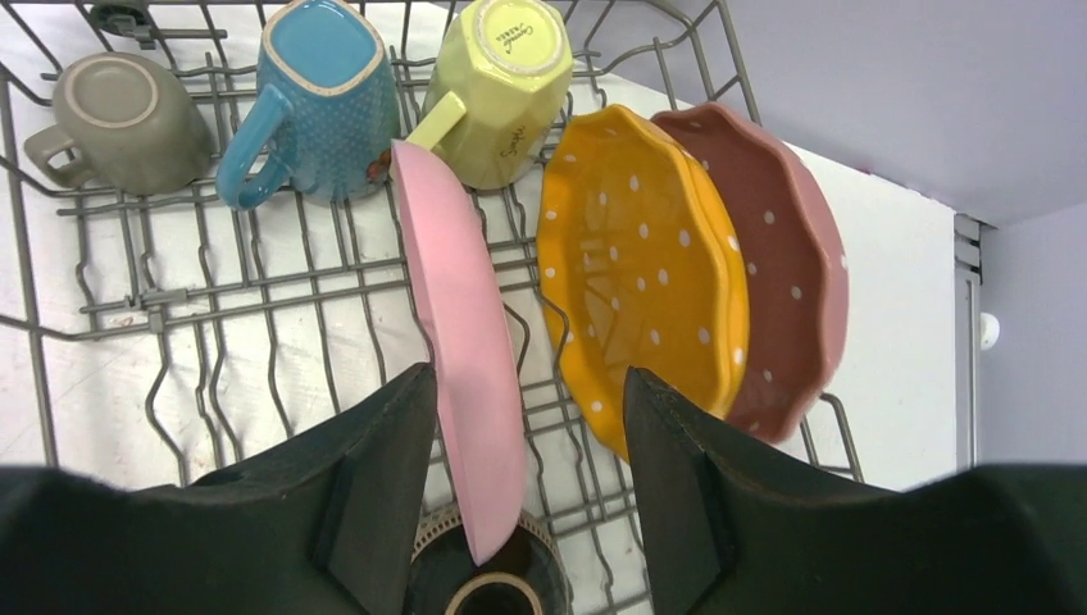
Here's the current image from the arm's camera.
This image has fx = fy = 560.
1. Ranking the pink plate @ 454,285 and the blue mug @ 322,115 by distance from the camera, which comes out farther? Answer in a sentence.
It would be the blue mug.
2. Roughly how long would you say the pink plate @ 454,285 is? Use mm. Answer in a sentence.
It measures roughly 155mm.
